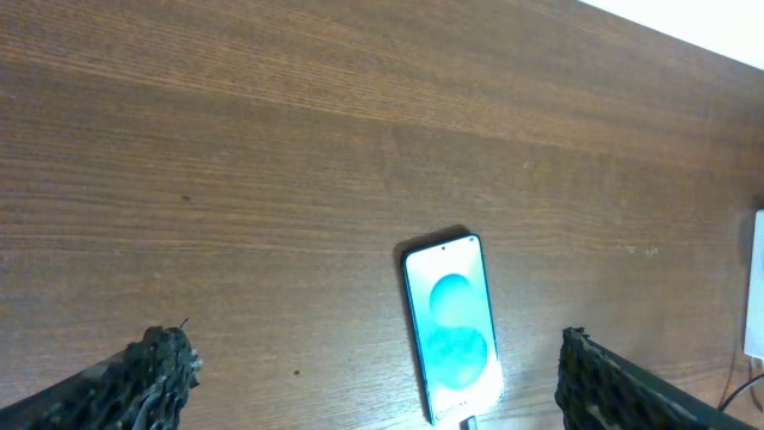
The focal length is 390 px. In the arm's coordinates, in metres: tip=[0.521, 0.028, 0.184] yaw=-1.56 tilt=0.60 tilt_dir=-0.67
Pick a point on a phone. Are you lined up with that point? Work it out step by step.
Phone: at (444, 268)
Where the gripper would land, going straight down: (271, 262)
Gap right in the picture ≈ 0.136 m
Gap up in the picture ≈ -0.007 m
Picture right, in the arm's axes = (cos(yaw), sin(yaw)) = (cos(-1.56), sin(-1.56)) = (0.011, -1.000)
Picture up, in the arm's axes = (-sin(yaw), cos(yaw)) = (1.000, 0.011)
Move = gap right * picture right + gap up * picture up = 0.136 * (0.011, -1.000) + (-0.007) * (1.000, 0.011) = (-0.006, -0.136) m
Target = tip + move = (0.521, 0.028) + (-0.006, -0.136) = (0.515, -0.108) m
Length of the move = sqrt((-0.006)^2 + (-0.136)^2) = 0.136 m
Lined up (within 0.02 m)? 0.136 >= 0.02, so no
